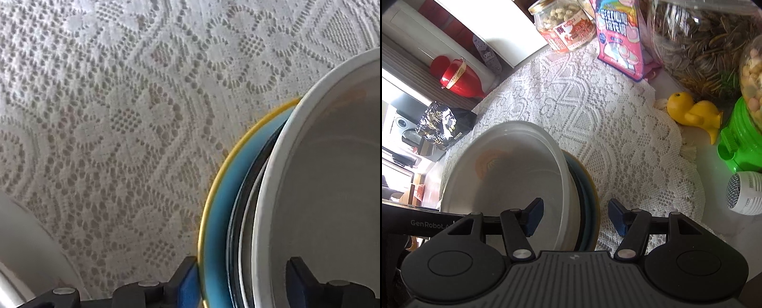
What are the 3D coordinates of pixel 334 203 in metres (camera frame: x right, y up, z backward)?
(0.059, -0.021, -0.151)

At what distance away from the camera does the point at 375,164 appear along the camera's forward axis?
0.506 feet

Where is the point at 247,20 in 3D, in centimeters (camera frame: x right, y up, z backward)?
(3.7, 9.0, -24.7)

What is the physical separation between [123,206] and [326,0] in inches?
7.86

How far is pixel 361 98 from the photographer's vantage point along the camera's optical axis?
0.13m

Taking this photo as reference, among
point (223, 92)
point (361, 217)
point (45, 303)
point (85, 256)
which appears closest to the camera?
point (45, 303)

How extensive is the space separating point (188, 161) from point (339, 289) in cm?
14.1

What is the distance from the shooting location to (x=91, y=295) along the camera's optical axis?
0.21 meters

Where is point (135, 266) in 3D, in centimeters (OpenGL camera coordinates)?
(-3.2, -6.4, -21.6)

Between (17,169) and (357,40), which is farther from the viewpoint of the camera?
(357,40)

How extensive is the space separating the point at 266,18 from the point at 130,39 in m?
0.09

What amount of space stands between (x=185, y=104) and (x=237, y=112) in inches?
1.26

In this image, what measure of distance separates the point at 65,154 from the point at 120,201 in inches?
1.76

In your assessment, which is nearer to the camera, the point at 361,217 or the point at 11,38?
the point at 361,217

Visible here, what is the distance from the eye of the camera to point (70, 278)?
17.6 centimetres

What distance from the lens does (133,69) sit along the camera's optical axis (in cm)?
23.7

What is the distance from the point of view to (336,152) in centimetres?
14.7

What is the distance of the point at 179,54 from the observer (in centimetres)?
24.0

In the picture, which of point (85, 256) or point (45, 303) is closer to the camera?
point (45, 303)

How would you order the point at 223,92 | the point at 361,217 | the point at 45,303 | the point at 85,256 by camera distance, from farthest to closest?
1. the point at 223,92
2. the point at 85,256
3. the point at 361,217
4. the point at 45,303

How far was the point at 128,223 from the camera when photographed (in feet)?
0.72

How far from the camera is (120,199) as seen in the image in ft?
0.73

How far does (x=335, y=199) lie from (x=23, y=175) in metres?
0.18
